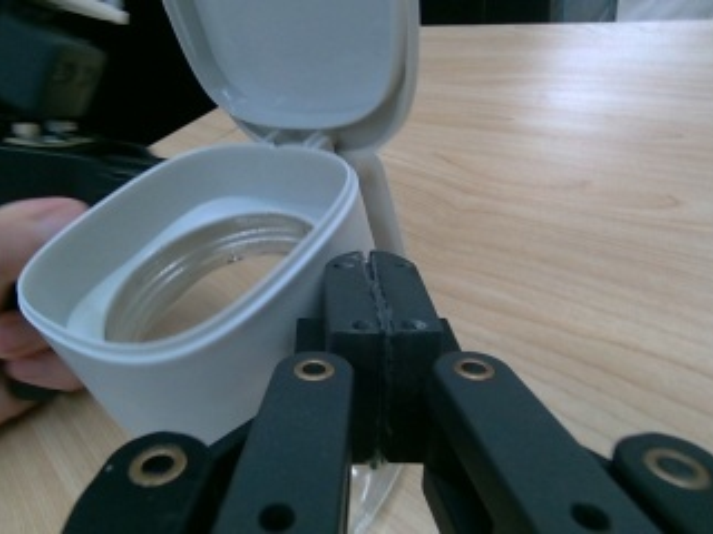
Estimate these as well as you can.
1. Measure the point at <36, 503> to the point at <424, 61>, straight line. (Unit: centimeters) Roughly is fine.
The distance is about 44 centimeters.
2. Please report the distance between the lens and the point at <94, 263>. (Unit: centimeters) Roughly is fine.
It's 15 centimeters away.
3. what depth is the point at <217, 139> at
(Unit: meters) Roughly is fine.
It's about 0.42 meters away.
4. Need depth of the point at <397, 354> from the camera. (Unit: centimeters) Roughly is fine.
8 centimeters or so.
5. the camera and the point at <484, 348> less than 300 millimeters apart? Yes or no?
Yes
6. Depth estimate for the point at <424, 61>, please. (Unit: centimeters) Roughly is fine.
Estimated at 46 centimeters.
